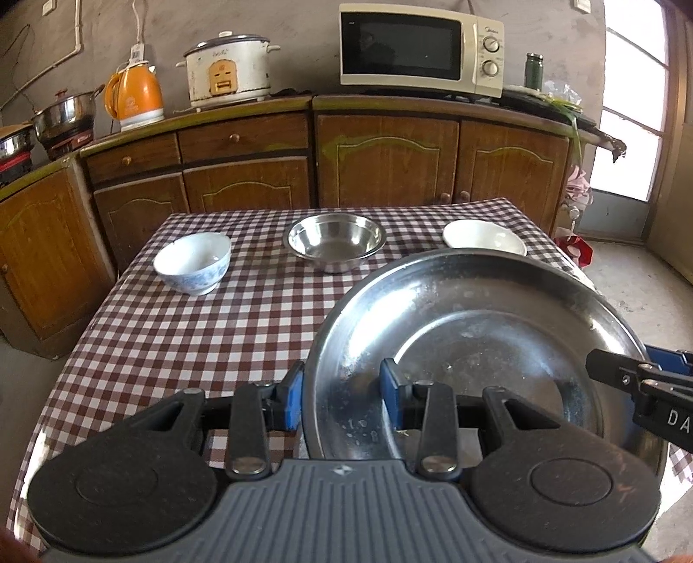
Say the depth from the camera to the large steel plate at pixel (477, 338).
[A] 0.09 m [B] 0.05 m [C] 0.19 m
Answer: [C] 0.19 m
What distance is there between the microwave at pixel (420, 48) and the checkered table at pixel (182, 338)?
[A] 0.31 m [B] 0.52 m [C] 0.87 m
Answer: [C] 0.87 m
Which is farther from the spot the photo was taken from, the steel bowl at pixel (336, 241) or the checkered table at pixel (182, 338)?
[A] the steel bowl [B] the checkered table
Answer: [A] the steel bowl
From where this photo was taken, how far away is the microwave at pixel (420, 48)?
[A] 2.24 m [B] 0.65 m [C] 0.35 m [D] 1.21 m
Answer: [B] 0.65 m
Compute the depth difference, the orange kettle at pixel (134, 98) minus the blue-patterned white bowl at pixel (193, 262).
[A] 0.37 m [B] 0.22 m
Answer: [B] 0.22 m
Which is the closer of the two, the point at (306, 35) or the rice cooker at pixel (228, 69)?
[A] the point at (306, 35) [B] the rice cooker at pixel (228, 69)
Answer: [B] the rice cooker at pixel (228, 69)
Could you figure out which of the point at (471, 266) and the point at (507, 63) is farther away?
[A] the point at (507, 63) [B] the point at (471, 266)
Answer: [A] the point at (507, 63)
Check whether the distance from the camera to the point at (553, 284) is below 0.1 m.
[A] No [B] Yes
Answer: [A] No
